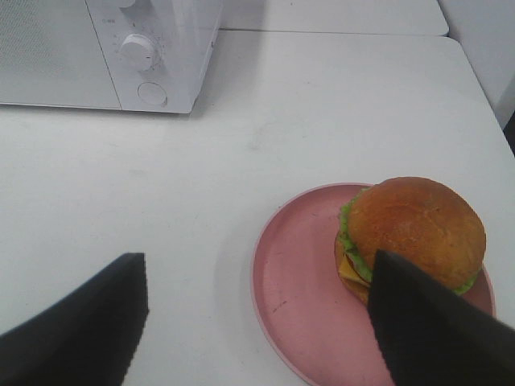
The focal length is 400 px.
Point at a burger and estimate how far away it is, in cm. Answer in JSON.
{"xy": [416, 227], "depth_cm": 29.9}
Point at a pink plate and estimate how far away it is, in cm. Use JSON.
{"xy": [294, 281], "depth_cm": 38.3}
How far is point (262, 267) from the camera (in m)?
0.386
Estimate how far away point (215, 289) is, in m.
0.384
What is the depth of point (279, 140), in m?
0.521
